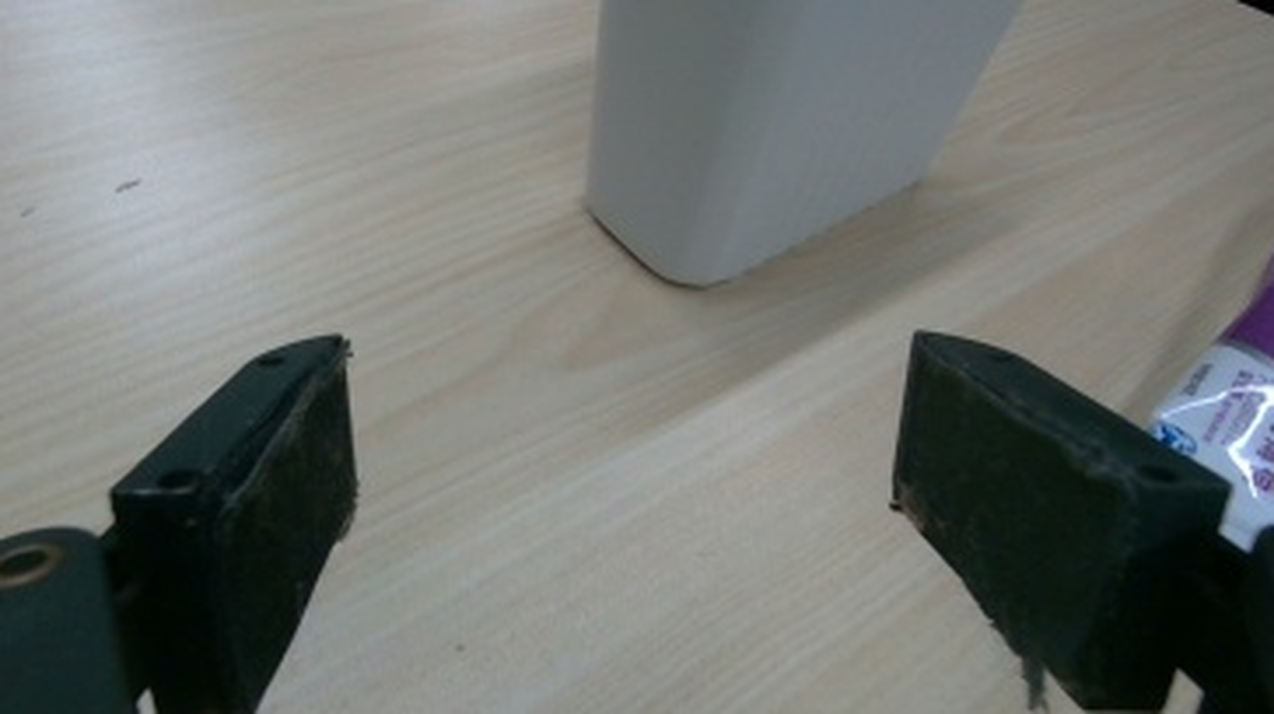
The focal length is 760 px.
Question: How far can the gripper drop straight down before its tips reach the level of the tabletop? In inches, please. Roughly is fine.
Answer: 4 inches

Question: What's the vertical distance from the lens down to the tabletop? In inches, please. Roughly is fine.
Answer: 7 inches

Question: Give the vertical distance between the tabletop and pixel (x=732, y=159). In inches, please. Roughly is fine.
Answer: 2 inches

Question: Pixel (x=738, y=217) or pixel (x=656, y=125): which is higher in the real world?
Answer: pixel (x=656, y=125)

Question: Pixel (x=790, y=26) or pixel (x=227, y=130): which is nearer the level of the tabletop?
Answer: pixel (x=227, y=130)

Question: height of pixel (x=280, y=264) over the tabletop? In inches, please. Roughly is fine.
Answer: 0 inches

